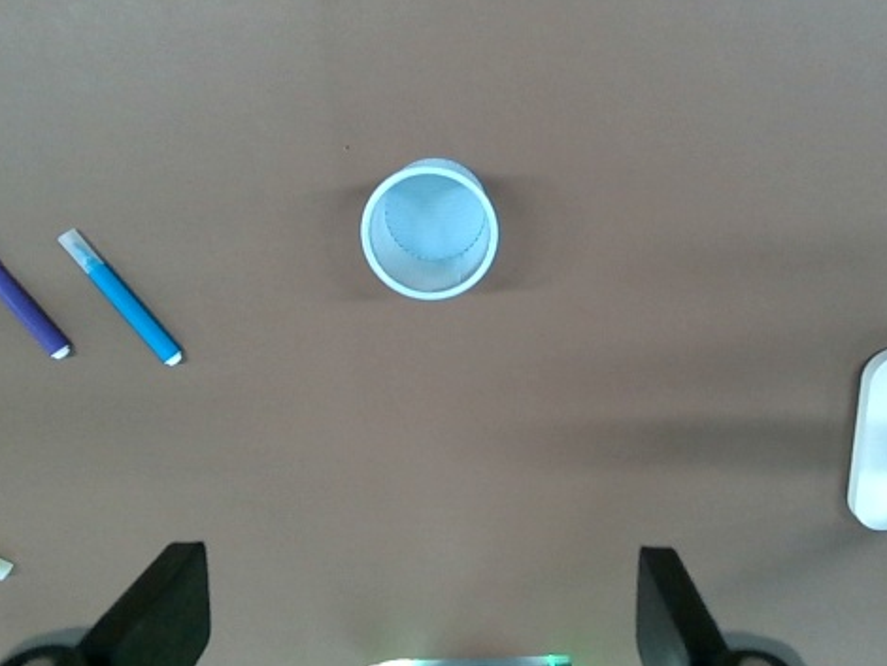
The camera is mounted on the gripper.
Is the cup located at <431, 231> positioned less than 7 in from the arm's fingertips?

no

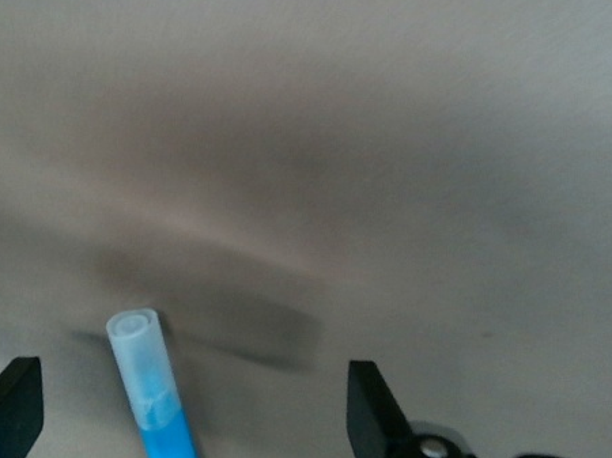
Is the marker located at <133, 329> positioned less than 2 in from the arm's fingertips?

yes

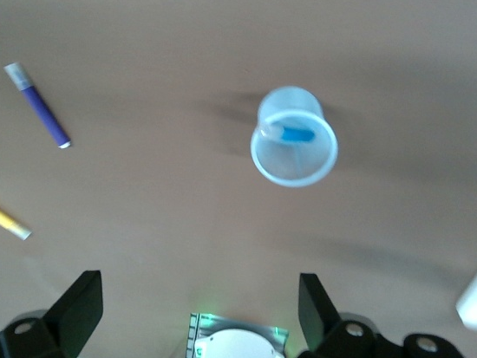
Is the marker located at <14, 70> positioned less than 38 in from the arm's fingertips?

yes

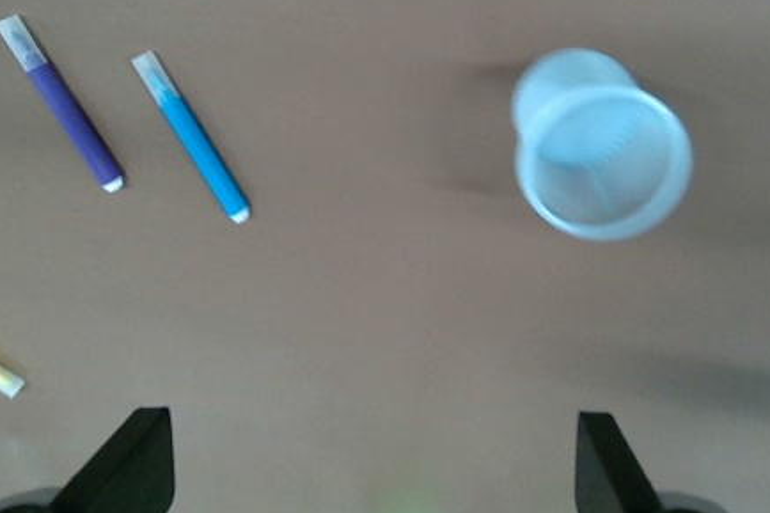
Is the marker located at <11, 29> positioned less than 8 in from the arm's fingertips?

no

